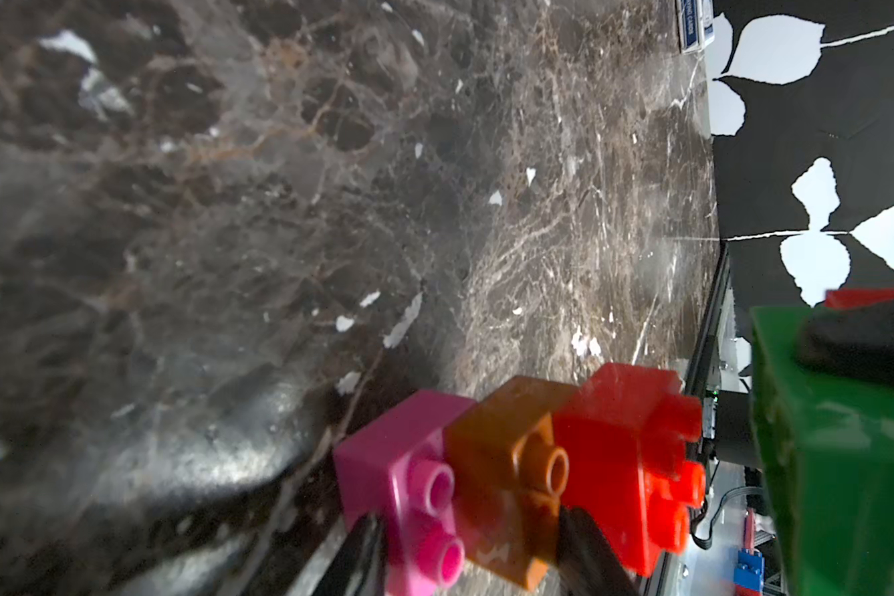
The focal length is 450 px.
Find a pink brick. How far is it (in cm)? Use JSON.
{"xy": [395, 476], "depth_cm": 9.1}
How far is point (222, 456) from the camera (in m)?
0.083
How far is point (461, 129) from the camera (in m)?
0.141
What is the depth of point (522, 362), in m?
0.172
